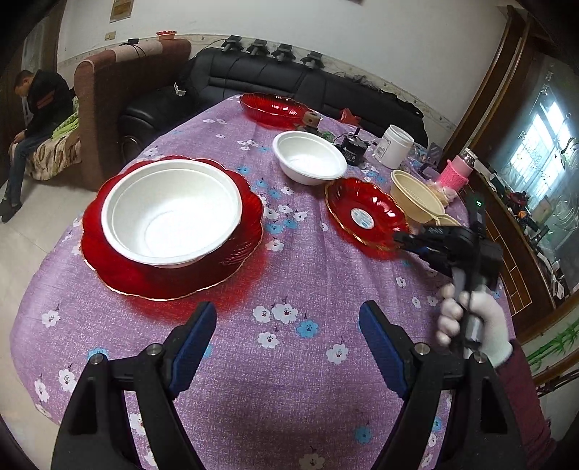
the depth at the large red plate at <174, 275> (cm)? Around 18 cm.
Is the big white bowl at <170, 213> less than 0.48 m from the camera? Yep.
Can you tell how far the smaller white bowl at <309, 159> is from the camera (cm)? Roughly 40 cm.
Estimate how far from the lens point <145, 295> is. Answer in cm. Point <145, 295> sits about 15 cm away.
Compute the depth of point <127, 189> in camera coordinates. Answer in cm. It's about 20 cm away.
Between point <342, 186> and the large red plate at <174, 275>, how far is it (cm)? 31 cm
